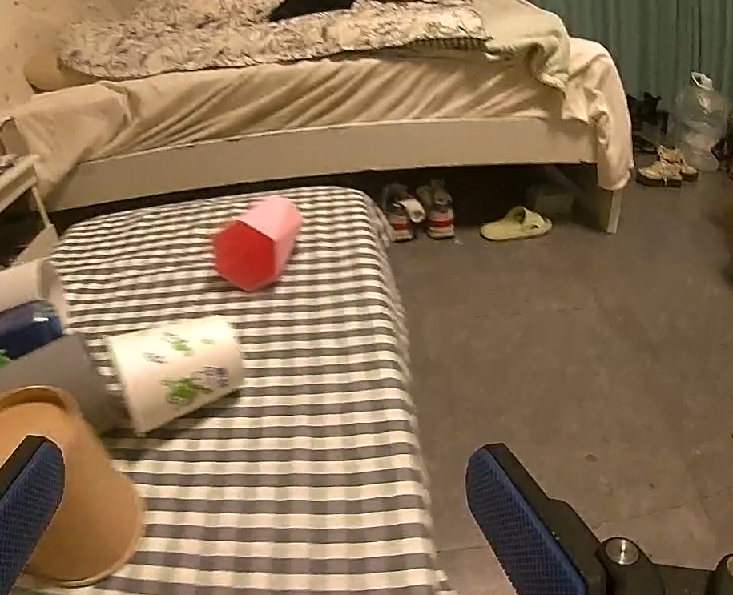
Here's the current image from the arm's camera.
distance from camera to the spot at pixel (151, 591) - 211 millimeters
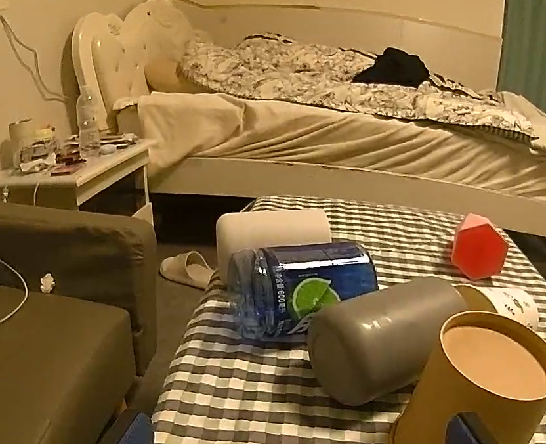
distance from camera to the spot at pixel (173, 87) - 1660 millimeters
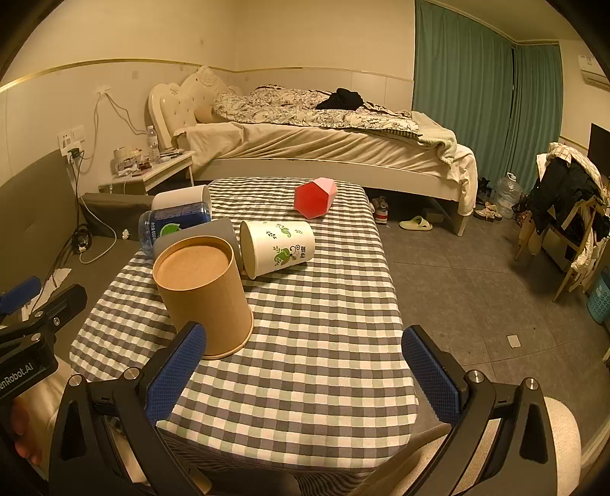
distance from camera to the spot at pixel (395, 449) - 130 millimeters
